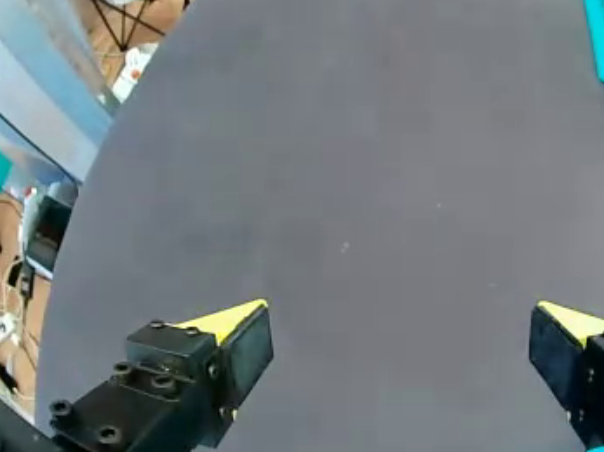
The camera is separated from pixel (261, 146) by forty centimetres.
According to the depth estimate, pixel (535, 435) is twenty-seven centimetres from the camera.
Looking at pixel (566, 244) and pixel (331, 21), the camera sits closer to pixel (566, 244).
